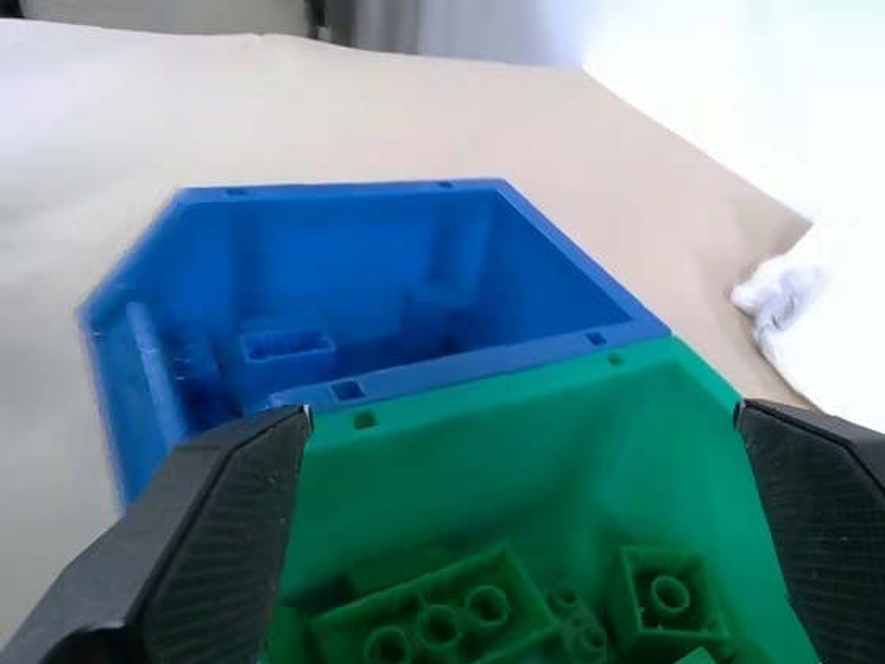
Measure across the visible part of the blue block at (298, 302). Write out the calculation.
Physical size ≈ 17.5 cm
Opposite edges: (94, 366), (551, 223)
Size in pixels = √((551 − 94)² + (366 − 223)²) = 479 px
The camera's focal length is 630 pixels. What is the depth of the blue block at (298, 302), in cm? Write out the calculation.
Distance = focal length × physical size ÷ size in pixels = 630 × 17.5 ÷ 479 = 23.0 cm
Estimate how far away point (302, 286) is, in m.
0.24
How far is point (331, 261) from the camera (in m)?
0.25
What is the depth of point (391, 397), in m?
0.16
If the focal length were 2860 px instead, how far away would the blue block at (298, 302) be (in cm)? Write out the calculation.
Distance = focal length × physical size ÷ size in pixels = 2860 × 17.5 ÷ 479 = 104.5 cm
